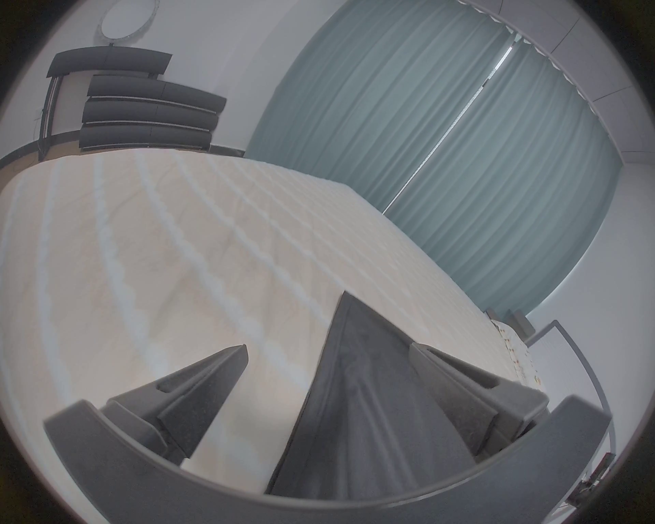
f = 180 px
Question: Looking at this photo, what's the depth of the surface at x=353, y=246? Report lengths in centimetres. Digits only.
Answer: 40.9

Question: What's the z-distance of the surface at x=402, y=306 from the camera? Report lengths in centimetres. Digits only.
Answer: 33.0

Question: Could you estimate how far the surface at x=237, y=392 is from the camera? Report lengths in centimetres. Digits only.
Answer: 10.1

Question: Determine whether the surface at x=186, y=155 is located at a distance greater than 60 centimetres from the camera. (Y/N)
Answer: N

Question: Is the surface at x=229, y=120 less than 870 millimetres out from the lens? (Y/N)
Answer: N

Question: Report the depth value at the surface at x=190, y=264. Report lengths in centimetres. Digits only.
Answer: 14.8

